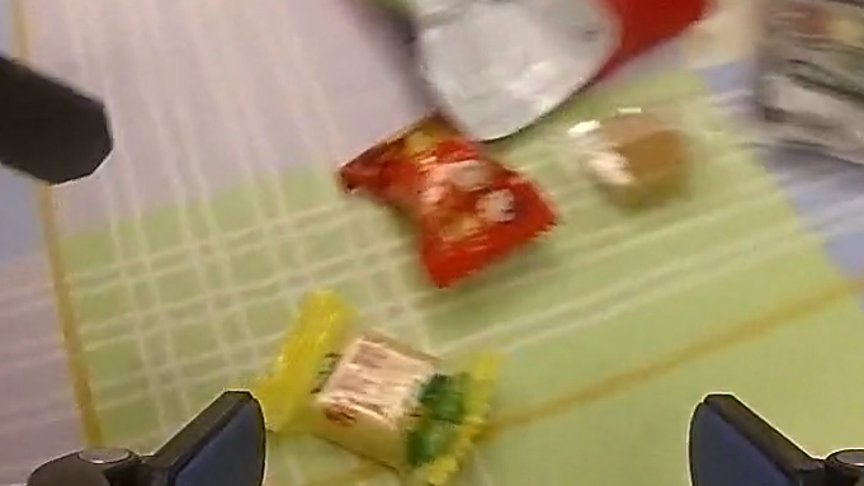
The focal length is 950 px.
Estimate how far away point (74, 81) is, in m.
0.243
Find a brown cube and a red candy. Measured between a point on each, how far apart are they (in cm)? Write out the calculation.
Brown cube: pixel (636, 160), depth ~ 22.3 cm
Red candy: pixel (451, 194), depth ~ 20.3 cm
Gap across the image ~ 4.4 cm
Depth gap = 22.3 - 20.3 = 2.0 cm
Distance = sqrt(gap across the image**2 + depth gap**2) = sqrt(4.4**2 + 2.0**2) = 4.8 cm
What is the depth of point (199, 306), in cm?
20.2
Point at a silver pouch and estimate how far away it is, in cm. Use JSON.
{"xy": [478, 5], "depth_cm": 23.8}
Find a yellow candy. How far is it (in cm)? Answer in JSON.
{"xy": [382, 390], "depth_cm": 18.1}
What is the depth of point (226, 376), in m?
0.192
